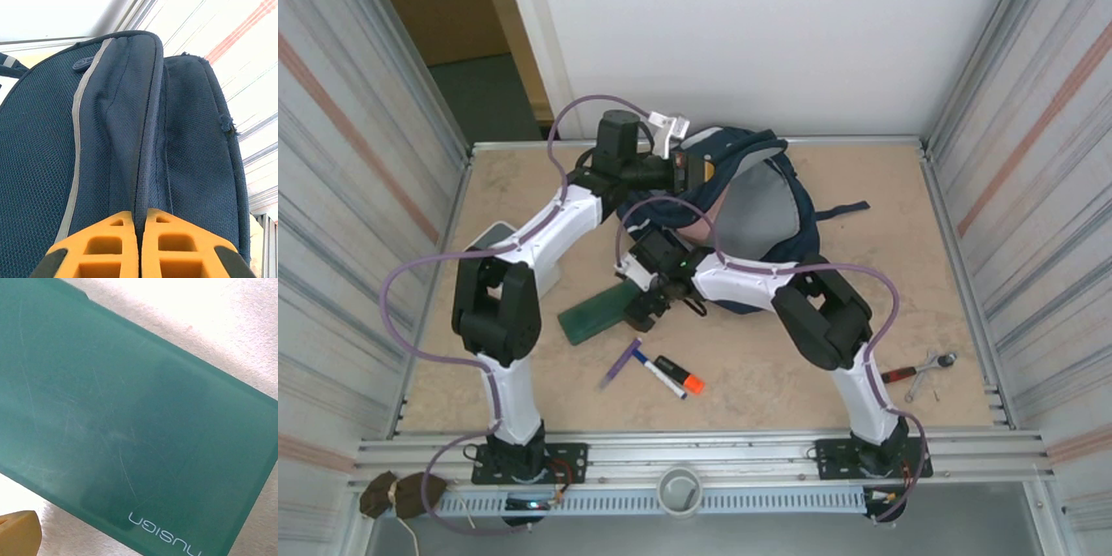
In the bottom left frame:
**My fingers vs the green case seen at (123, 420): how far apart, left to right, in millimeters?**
left by 17 millimeters

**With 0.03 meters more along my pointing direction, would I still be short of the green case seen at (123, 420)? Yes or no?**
no

